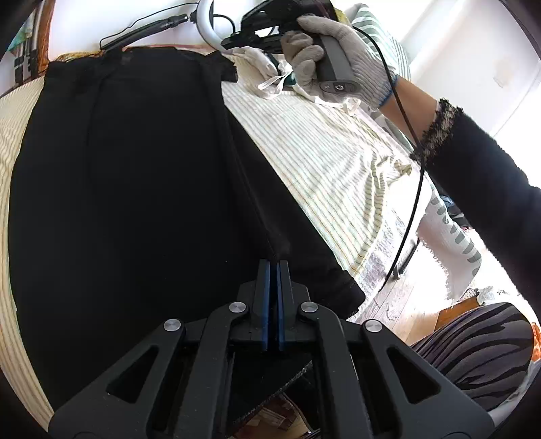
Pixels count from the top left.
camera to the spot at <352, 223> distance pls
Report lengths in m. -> 0.219m.
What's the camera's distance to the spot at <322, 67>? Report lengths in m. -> 0.154m.
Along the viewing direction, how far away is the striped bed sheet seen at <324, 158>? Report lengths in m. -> 0.266m.
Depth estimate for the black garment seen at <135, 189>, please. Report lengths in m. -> 0.134m.
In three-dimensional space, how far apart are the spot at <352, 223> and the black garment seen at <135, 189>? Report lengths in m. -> 0.213m.
